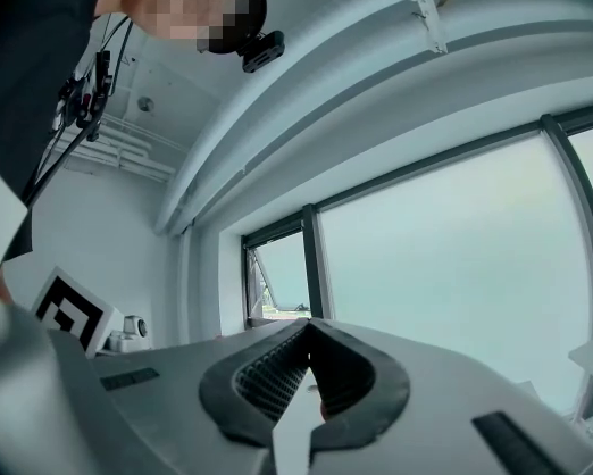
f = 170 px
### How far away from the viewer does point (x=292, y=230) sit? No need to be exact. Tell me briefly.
1.3m.

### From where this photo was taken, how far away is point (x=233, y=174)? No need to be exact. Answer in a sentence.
The camera is 1.1m from point (x=233, y=174).

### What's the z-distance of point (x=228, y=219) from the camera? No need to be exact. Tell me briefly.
Roughly 1.5m.

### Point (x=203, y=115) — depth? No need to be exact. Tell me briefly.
Estimated at 1.8m.

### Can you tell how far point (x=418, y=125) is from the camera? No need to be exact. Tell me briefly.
0.5m.

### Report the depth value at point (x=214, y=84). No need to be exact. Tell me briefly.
1.4m from the camera.

